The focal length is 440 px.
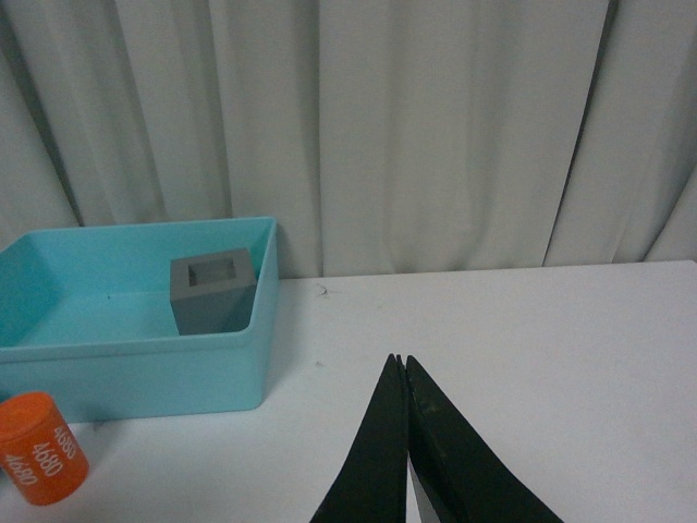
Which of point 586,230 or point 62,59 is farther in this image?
point 586,230

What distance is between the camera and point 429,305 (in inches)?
22.01

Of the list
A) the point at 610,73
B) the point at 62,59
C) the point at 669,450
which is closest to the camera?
the point at 669,450

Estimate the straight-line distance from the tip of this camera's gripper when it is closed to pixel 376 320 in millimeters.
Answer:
437

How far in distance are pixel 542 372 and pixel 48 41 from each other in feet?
2.049

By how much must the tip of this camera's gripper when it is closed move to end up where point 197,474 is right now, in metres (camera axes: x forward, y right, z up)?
(0.263, -0.136, -0.153)

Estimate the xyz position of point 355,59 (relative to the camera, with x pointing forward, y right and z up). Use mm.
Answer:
(452, 6, 217)

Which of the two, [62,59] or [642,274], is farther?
[642,274]

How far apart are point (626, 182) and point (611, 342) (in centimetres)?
20.6

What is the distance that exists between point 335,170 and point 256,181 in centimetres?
10.0

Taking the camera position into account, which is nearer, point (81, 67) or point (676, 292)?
point (81, 67)

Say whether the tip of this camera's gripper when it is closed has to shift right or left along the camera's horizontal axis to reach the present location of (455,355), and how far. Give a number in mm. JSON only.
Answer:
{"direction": "right", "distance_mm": 110}

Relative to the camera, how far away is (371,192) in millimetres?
541

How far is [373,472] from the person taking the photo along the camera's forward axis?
0.065 meters

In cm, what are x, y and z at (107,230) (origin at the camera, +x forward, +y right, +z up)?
(54.5, -30.6, 4.6)

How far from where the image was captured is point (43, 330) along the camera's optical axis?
20.73 inches

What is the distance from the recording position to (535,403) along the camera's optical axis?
423 millimetres

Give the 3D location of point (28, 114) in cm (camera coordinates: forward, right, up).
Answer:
(49.4, -36.9, 17.5)

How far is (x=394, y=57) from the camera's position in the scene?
0.462 metres

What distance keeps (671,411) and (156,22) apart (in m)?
0.630

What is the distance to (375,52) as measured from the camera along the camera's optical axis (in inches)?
17.68

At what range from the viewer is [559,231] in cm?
59.3

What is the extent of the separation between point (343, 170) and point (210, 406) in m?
0.300

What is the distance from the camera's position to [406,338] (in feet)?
1.663

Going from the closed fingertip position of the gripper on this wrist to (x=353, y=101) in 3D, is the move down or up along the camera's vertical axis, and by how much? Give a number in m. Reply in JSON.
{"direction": "up", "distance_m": 0.204}

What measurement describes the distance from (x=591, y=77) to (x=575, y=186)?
0.438 feet

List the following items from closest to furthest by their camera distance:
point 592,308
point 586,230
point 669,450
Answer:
point 669,450 → point 592,308 → point 586,230
